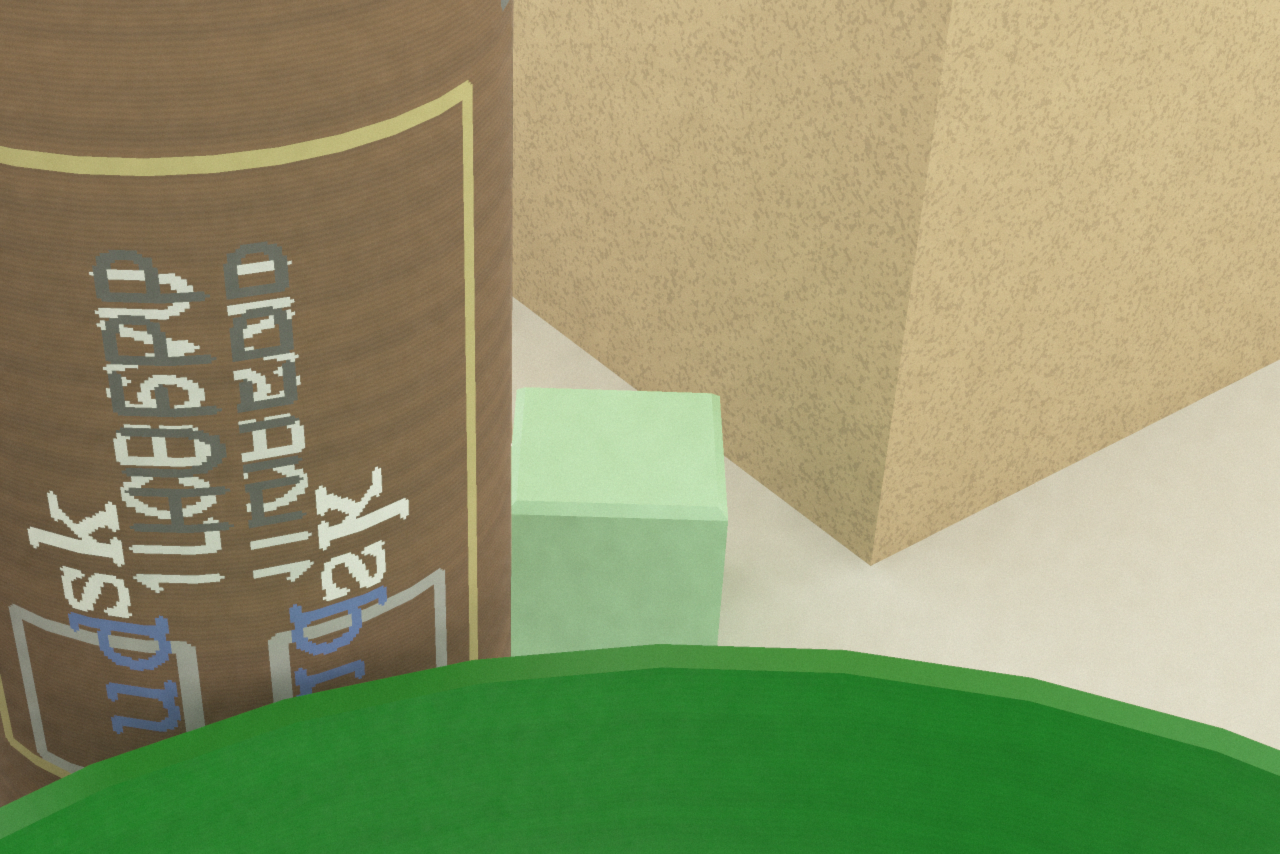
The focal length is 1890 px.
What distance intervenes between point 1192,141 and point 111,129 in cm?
18.6

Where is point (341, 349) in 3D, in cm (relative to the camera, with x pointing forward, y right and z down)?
(14.5, -2.3, -0.6)

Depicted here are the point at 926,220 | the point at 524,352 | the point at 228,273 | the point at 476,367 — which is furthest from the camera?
the point at 524,352

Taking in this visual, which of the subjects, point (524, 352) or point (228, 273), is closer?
point (228, 273)

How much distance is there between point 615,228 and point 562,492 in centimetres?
7.1

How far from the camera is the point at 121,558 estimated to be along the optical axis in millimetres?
151

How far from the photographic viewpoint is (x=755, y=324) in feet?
0.91

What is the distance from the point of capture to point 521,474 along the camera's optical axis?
0.793 feet

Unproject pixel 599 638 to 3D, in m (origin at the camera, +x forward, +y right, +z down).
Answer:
(0.249, -0.005, 0.028)

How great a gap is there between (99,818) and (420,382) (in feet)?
0.14

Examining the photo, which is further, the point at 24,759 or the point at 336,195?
the point at 24,759

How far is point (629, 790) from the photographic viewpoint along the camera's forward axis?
16.4cm

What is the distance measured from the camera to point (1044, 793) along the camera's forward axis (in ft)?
0.53

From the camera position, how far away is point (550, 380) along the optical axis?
1.018 feet

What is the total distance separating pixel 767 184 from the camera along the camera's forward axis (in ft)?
0.87

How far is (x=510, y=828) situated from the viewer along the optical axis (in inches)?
6.43
